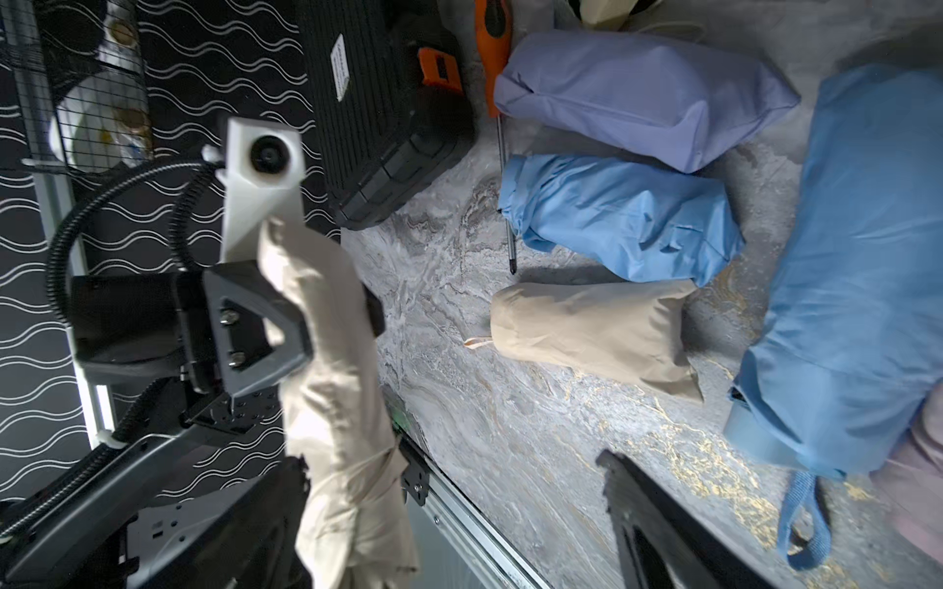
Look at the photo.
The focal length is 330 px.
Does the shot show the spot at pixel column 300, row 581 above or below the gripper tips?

below

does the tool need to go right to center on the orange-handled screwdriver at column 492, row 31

yes

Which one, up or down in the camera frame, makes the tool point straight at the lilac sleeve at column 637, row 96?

up

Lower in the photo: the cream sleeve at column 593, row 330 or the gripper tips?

the gripper tips

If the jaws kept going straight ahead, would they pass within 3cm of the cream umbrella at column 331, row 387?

no

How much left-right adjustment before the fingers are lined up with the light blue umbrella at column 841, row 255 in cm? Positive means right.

+16.8

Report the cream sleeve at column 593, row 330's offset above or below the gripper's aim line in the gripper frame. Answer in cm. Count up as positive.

-4.4

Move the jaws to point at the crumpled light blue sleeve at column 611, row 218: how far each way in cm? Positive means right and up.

+10.1, +2.9

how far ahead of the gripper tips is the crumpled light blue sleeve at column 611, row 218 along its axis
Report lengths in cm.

15.3

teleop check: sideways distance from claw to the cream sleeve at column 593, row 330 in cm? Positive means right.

+9.7

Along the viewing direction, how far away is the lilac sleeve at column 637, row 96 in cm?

19.8

